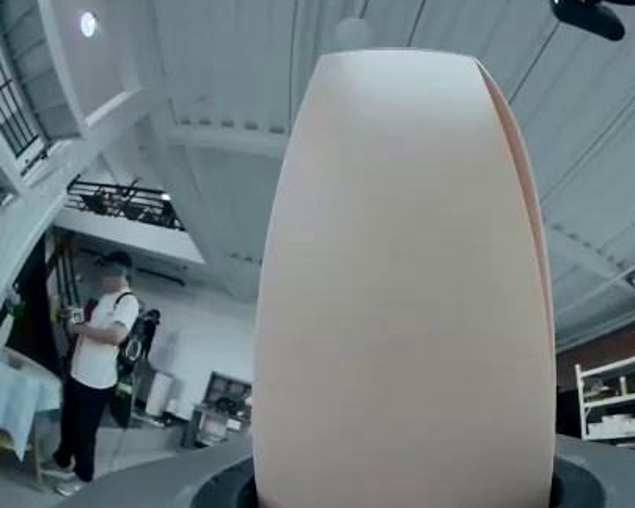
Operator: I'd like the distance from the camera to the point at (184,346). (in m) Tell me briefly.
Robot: The depth is 3.88 metres.
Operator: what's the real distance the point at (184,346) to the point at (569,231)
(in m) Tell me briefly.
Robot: Looks like 5.50 metres.
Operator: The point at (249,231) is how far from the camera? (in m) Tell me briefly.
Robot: 3.06 metres.
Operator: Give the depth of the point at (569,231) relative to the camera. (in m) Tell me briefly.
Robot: 1.42 metres.
